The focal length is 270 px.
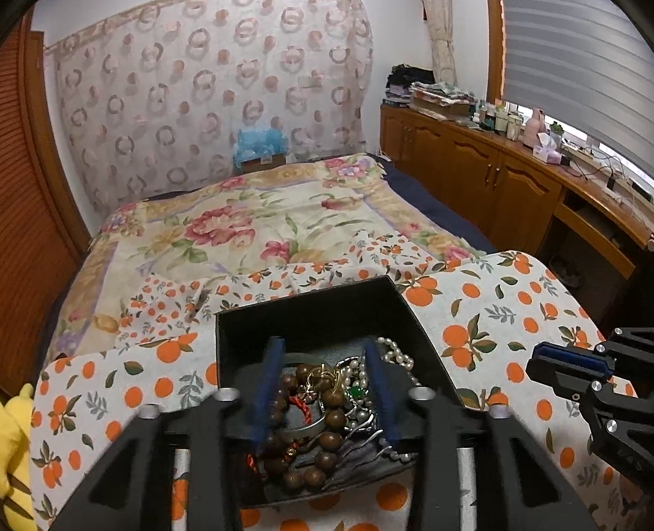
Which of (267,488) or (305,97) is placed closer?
(267,488)

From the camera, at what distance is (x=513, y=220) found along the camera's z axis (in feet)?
3.58

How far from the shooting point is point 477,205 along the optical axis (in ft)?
4.27

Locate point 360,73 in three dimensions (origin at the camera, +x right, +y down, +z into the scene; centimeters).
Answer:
(25.1, -143.1, 159.8)

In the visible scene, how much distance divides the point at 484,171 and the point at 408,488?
4.838 ft

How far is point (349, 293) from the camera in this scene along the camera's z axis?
0.19 metres

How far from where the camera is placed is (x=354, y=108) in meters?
1.76

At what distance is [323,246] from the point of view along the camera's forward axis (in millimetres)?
777

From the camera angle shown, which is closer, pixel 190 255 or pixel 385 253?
pixel 385 253

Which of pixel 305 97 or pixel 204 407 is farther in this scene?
pixel 305 97

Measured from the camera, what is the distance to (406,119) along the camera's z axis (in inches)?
64.83

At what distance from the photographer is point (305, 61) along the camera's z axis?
4.758 feet

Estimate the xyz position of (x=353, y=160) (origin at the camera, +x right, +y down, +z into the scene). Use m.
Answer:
(0.136, -0.537, 1.282)

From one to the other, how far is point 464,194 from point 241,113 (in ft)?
5.08

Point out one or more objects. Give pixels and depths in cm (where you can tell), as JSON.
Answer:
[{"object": "floral quilt", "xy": [260, 225], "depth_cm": 88.7}, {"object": "gold ring", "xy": [325, 379]}, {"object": "black open box", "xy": [325, 311], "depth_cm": 19.2}, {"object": "green stone", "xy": [356, 392], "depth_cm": 15.7}, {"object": "yellow plush toy", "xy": [4, 449]}]

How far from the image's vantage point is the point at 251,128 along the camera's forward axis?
65.60 inches

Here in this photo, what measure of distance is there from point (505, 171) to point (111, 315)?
1680mm

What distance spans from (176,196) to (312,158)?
3.652 feet
